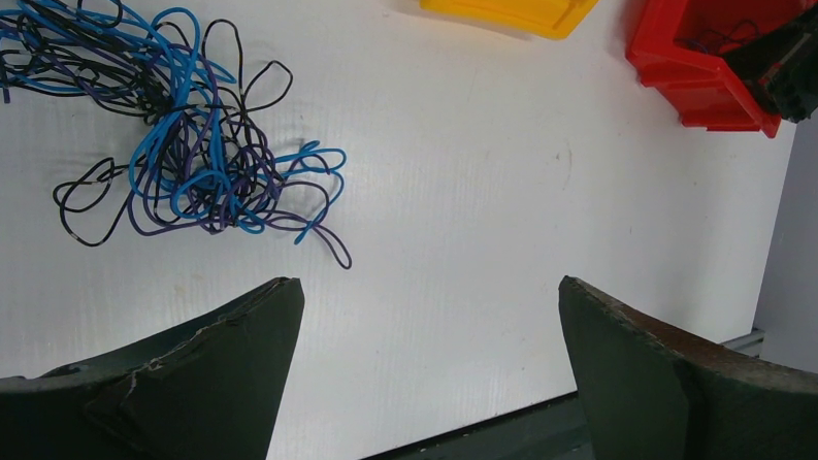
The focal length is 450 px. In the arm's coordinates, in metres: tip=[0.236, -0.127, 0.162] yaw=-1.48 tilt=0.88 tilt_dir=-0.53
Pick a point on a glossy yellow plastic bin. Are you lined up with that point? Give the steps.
Glossy yellow plastic bin: at (541, 6)
Going straight down, the gripper lands at: (298, 227)
Error right in the picture ≈ 0.151 m
Error up in the picture ≈ 0.134 m
Picture right, in the arm's axes = (cos(yaw), sin(yaw)) = (cos(-1.48), sin(-1.48)) = (0.091, -0.996)
Picture up, in the arm's axes = (-sin(yaw), cos(yaw)) = (0.996, 0.091)
Move = error right * picture right + error up * picture up = 0.151 * (0.091, -0.996) + 0.134 * (0.996, 0.091) = (0.147, -0.138) m
Target = tip + move = (0.236, -0.127) + (0.147, -0.138) = (0.383, -0.265) m
Distance to move = sqrt(0.147^2 + (-0.138)^2) = 0.202 m
Lined up (within 0.02 m)? 0.202 >= 0.02, so no
